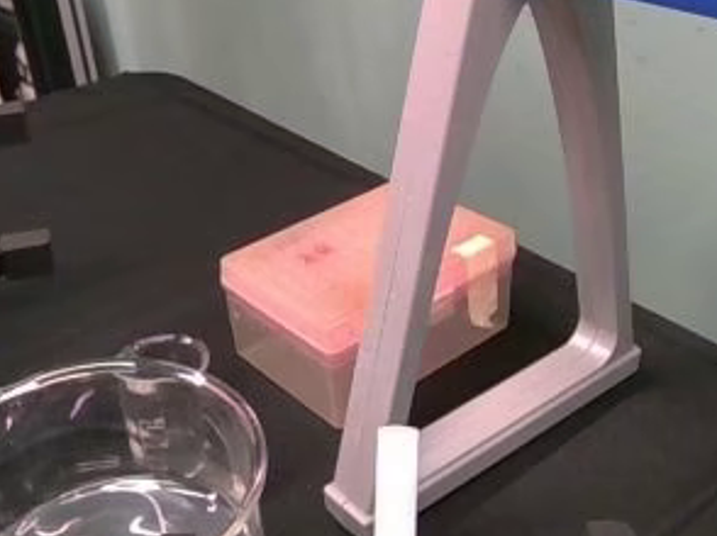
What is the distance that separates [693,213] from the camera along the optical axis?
792 mm

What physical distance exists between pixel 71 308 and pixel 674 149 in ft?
1.649

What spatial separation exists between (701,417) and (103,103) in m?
0.532

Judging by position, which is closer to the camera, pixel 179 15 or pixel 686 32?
pixel 686 32

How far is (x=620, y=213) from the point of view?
0.388 m

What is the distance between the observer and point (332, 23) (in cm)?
108.1

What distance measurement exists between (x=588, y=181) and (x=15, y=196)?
1.353 ft

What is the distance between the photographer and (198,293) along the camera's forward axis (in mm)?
521

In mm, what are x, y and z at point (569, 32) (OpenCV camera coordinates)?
(73, -82, 332)

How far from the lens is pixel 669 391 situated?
17.01 inches

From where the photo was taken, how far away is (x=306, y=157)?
65.6 cm

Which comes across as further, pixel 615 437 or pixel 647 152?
pixel 647 152

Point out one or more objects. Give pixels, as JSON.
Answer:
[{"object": "rod", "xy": [391, 532]}]

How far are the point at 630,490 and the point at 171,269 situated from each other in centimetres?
28.1

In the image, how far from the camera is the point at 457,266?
17.06 inches

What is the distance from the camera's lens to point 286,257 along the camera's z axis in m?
0.446

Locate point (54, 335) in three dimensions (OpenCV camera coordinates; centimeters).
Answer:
(-15.8, 3.5, 49.7)

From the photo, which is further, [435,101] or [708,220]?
[708,220]
